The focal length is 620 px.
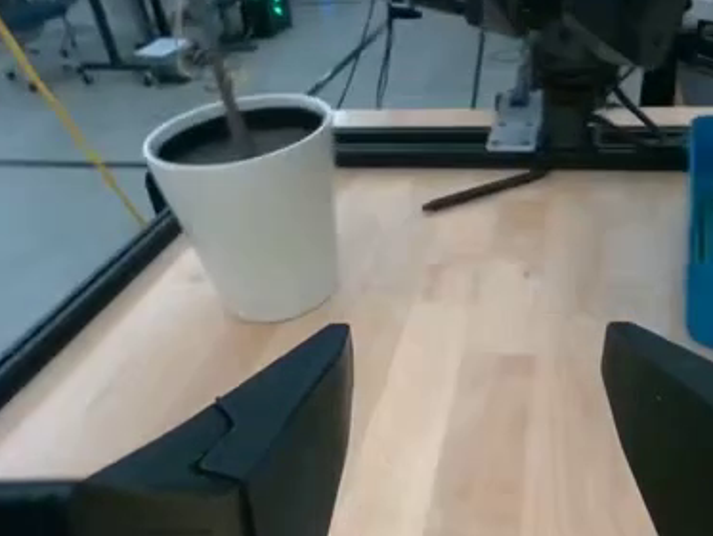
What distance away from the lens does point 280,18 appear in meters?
4.944

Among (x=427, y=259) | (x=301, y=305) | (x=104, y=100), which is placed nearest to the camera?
(x=301, y=305)

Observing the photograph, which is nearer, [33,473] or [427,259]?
[33,473]

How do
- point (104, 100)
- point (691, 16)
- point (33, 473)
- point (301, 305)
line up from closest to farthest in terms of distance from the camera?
point (691, 16)
point (33, 473)
point (301, 305)
point (104, 100)

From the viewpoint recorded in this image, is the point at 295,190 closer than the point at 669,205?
Yes

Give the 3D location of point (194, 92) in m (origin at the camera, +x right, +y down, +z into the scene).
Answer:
(-1.030, -1.127, 4.070)

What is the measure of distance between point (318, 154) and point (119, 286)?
0.233 metres

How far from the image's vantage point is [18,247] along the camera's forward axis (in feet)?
8.559

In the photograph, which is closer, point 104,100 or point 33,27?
point 104,100

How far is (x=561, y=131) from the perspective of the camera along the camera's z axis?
611 mm

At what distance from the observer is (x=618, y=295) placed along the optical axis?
1.445ft

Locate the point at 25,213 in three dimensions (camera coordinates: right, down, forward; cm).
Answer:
(-144.4, -24.4, 288.5)

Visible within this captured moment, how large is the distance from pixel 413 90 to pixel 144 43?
2674mm

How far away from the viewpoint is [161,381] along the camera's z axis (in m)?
0.443

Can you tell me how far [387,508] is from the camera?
1.080ft

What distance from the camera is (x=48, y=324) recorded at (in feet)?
1.617

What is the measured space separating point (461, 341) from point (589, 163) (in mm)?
288

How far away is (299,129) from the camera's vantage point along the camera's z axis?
47.4 centimetres

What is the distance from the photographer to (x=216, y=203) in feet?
1.335

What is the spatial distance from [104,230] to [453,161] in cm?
227.4

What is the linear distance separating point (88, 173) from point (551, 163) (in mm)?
2989

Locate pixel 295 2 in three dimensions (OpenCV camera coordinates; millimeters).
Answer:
(-553, -2441, 5703)

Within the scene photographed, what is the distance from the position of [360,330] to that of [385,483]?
0.135 m
